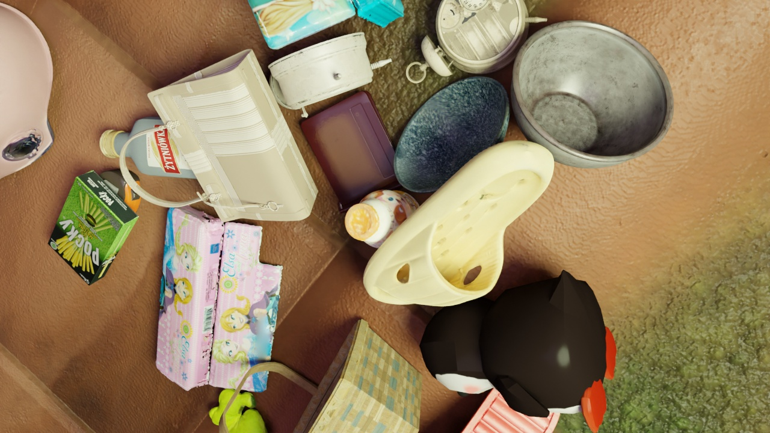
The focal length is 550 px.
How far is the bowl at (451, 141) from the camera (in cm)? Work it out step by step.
Edge pixels: (394, 172), (505, 89)
Actual span ≈ 14.0 cm
Span in the image = √((505 - 394)² + (172 - 89)²) = 139 px
Depth = focal length × actual span / span in the image = 550 × 14.0 / 139 = 55.4 cm
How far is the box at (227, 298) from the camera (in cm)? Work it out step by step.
Edge pixels: (202, 212), (186, 390)
Actual span ≈ 22.4 cm
Span in the image = √((202 - 186)² + (390 - 212)²) = 179 px
Depth = focal length × actual span / span in the image = 550 × 22.4 / 179 = 68.8 cm
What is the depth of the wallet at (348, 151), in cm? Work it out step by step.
Edge pixels: (333, 105), (374, 191)
Actual span ≈ 10.8 cm
Span in the image = √((374 - 333)² + (191 - 105)²) = 95 px
Depth = focal length × actual span / span in the image = 550 × 10.8 / 95 = 62.5 cm
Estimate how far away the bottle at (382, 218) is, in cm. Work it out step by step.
Edge pixels: (401, 191), (354, 239)
Actual span ≈ 7.1 cm
Span in the image = √((401 - 354)² + (239 - 191)²) = 67 px
Depth = focal length × actual span / span in the image = 550 × 7.1 / 67 = 58.3 cm
